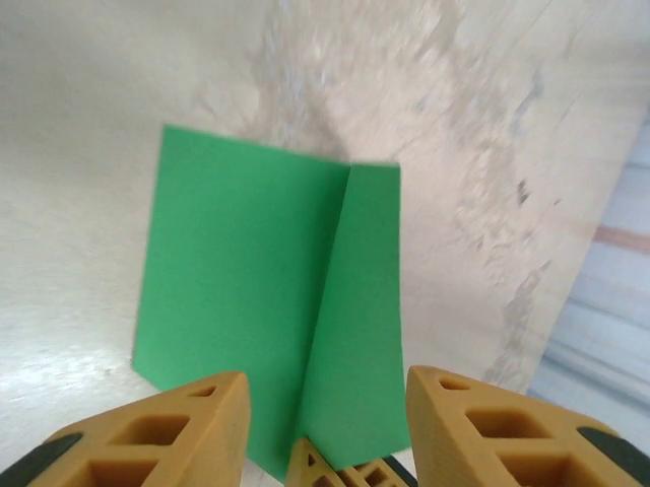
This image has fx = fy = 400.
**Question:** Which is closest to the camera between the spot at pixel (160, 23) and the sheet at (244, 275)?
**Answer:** the spot at pixel (160, 23)

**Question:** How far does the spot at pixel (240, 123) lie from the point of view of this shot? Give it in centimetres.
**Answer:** 15.8 cm

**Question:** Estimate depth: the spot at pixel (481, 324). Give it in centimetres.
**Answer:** 40.0 cm

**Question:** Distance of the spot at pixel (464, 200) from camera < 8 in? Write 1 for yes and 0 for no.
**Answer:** 0

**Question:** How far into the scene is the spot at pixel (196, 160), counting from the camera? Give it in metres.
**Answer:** 0.150 m

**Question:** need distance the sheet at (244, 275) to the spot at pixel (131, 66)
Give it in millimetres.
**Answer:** 93 mm

